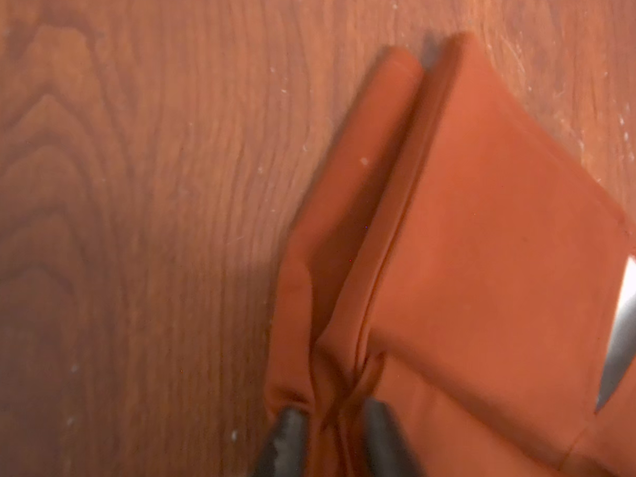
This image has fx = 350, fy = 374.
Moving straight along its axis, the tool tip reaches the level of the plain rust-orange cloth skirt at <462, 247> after 5.2 cm.
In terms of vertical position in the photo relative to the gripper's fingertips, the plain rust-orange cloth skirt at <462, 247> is further up.
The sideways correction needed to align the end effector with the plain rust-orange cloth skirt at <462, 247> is 4.7 cm right.
